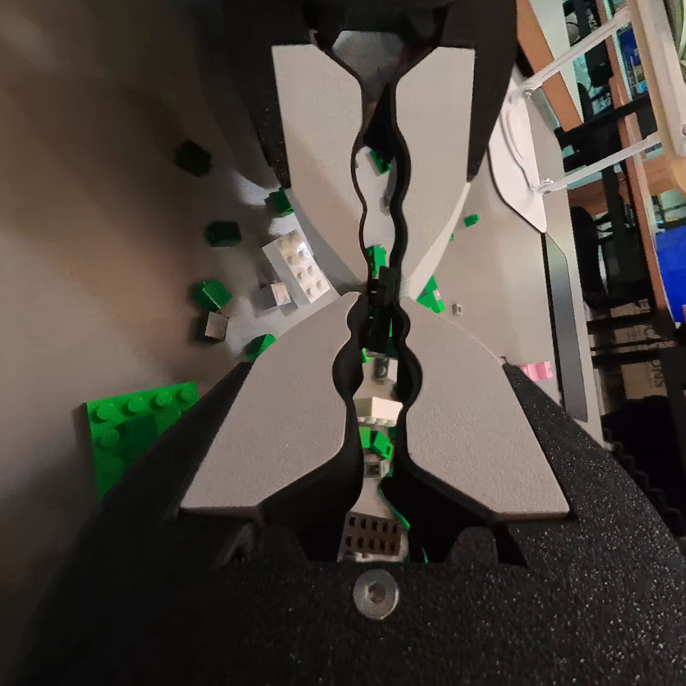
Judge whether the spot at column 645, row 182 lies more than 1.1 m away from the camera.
Yes.
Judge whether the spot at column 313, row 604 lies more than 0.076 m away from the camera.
No.
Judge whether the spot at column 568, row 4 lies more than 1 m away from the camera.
Yes.
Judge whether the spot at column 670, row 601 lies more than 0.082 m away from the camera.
No.
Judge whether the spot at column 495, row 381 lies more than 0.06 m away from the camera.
Yes.
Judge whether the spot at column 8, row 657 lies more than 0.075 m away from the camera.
Yes.
